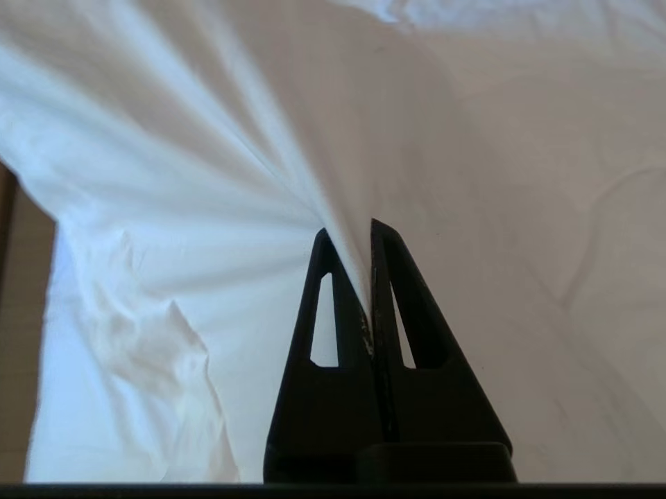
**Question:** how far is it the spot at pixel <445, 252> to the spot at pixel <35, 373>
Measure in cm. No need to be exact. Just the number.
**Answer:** 129

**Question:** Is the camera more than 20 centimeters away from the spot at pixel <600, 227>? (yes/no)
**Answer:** yes

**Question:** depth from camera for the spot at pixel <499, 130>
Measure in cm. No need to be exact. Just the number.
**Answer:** 55

